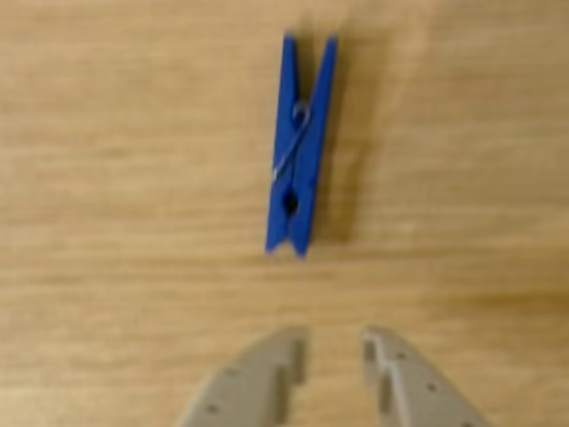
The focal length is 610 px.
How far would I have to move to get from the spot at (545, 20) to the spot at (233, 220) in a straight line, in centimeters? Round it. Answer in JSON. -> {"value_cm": 9}
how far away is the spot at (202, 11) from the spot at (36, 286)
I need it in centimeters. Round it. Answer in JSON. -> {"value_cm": 9}
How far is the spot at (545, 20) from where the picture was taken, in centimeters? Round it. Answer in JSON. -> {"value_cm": 13}
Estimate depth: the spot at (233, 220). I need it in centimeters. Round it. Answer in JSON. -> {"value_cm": 15}
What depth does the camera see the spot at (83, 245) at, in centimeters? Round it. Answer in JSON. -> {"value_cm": 15}
